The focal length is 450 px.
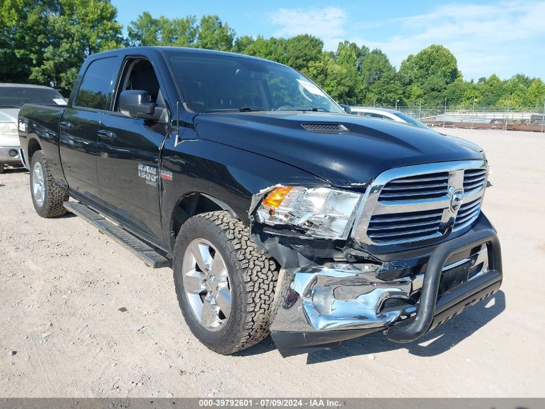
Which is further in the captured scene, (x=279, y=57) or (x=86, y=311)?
(x=279, y=57)

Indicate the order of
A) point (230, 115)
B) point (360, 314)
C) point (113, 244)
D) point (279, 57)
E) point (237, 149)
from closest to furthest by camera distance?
point (360, 314)
point (237, 149)
point (230, 115)
point (113, 244)
point (279, 57)

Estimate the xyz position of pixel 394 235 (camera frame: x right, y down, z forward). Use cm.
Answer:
(66, 17, 241)

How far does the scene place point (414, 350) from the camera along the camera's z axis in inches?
123

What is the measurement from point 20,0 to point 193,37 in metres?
24.6

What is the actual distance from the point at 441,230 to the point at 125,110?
2.35 meters

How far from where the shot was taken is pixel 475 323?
3483mm

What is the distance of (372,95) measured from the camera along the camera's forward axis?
79.4 meters

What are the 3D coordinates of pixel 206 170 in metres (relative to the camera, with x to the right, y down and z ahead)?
(-0.41, -0.21, 2.82)

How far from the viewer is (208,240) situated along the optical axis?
2.76 m

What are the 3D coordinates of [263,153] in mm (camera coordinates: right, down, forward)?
(-50, -293, 2568)

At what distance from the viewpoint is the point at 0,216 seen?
616 centimetres

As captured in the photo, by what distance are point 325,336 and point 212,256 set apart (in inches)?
37.3

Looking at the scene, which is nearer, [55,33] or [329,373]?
[329,373]

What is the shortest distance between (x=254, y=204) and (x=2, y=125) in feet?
27.4

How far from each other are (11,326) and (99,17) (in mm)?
40324

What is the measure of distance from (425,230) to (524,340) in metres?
1.45

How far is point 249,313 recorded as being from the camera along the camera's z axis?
8.34ft

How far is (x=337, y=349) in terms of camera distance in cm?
313

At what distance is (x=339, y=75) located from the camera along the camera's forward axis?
6855 centimetres

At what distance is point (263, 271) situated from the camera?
101 inches

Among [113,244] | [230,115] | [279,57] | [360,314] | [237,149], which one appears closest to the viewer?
[360,314]

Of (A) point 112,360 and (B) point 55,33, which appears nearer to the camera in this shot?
(A) point 112,360
